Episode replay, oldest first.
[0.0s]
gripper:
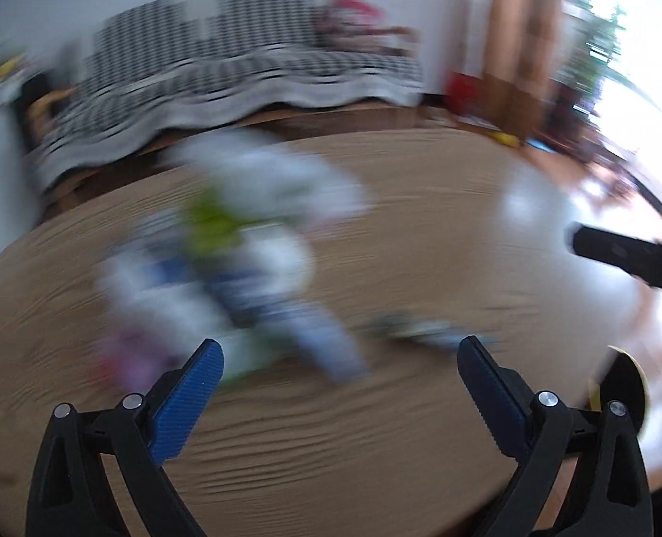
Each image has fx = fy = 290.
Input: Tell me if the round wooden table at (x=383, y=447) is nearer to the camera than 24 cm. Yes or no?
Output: Yes
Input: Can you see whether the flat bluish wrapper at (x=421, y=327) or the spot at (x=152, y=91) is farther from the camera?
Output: The spot at (x=152, y=91) is the more distant one.
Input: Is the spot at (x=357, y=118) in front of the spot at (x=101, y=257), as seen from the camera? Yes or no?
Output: No
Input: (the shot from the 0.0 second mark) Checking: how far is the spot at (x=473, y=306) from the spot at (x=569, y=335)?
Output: My estimate is 13.0 cm.
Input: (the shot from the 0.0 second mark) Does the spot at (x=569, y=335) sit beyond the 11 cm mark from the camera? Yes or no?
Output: Yes
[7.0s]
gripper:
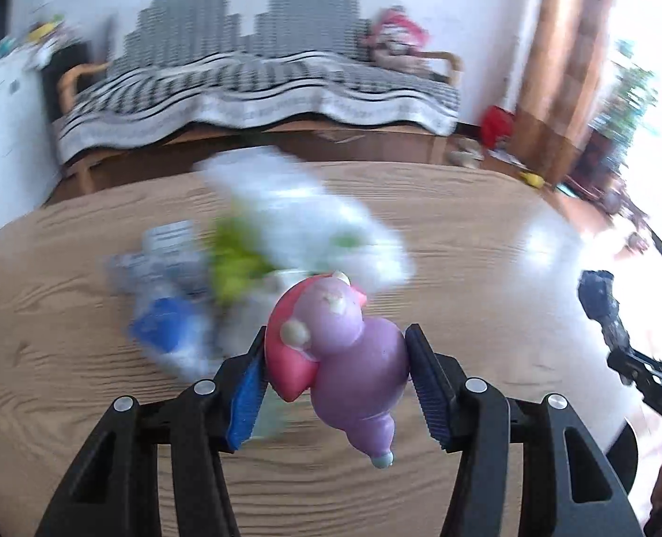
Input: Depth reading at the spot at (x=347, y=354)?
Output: Roughly 9.4 cm.
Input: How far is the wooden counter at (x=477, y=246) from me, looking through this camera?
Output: Depth: 35.6 cm.
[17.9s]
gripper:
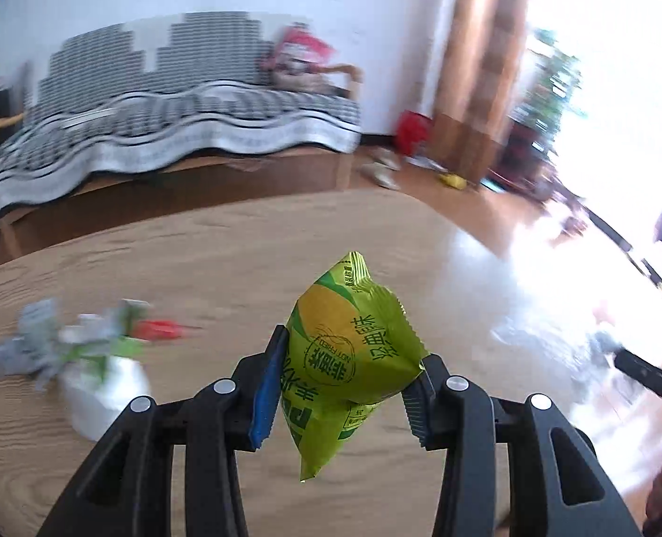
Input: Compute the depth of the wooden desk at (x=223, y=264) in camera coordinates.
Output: About 34.6 cm from the camera.
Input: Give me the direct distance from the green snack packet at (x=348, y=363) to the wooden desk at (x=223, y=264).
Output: Roughly 29.3 cm in a straight line.
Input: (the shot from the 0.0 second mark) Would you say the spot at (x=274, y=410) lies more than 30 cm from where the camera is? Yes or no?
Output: No
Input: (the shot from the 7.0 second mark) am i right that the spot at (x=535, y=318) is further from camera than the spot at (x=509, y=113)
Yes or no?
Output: No
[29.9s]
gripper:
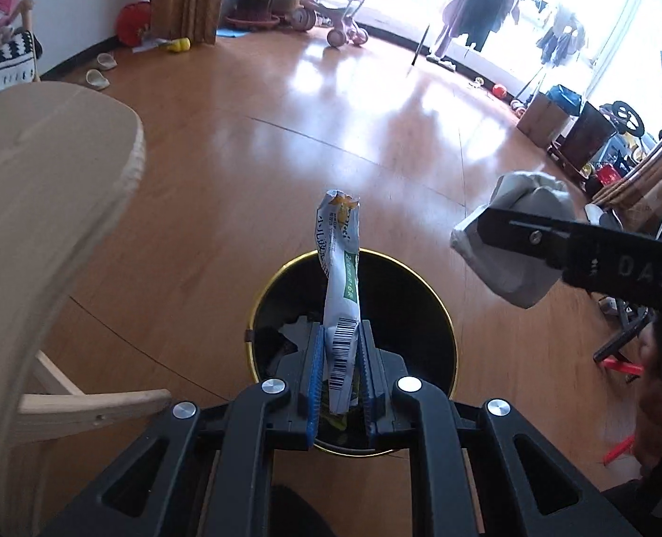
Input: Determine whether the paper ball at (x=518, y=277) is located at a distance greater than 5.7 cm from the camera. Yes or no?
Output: Yes
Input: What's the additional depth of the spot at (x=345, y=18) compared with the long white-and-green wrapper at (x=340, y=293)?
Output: Estimated 144.9 cm.
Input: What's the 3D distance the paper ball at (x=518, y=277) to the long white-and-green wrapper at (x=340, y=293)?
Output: ~9.4 cm
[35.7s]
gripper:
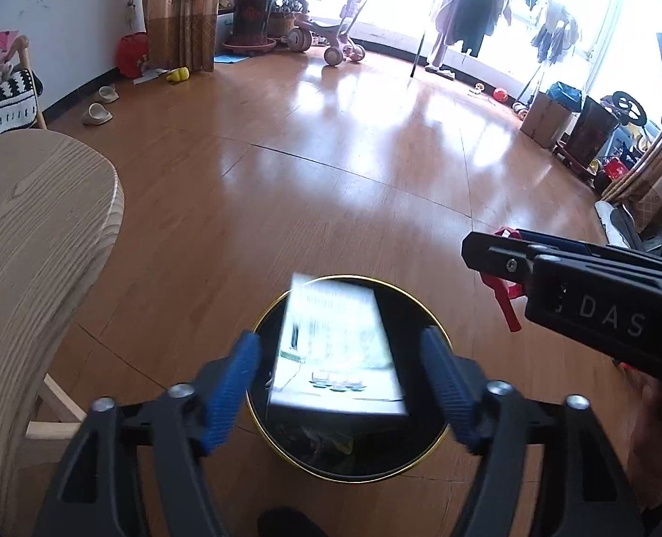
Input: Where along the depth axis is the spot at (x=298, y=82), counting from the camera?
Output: The camera is 143.9 cm from the spot at (x=298, y=82).
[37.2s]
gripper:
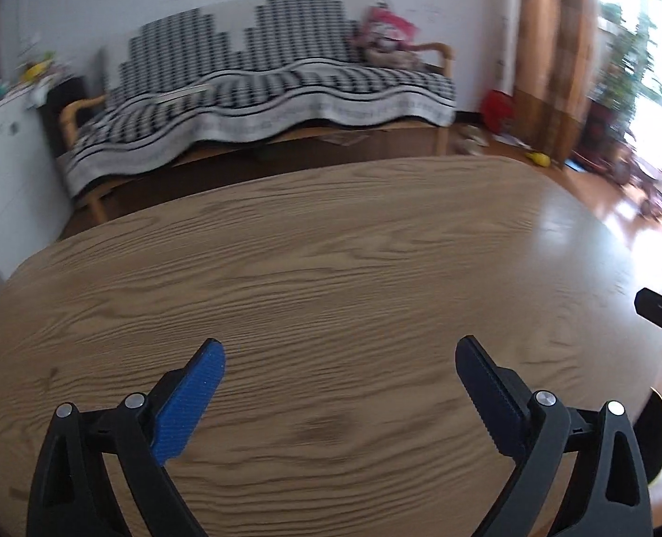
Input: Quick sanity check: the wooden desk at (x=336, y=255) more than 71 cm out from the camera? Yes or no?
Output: No
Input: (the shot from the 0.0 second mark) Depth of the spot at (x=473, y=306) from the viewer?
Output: Roughly 26.1 cm from the viewpoint.
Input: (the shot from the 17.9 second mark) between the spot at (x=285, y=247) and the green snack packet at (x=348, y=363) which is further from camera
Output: It would be the spot at (x=285, y=247).
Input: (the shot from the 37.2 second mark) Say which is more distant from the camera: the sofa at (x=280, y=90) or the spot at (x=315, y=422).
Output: That would be the sofa at (x=280, y=90).
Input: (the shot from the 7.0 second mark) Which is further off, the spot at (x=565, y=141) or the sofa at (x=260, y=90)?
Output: The spot at (x=565, y=141) is deeper.
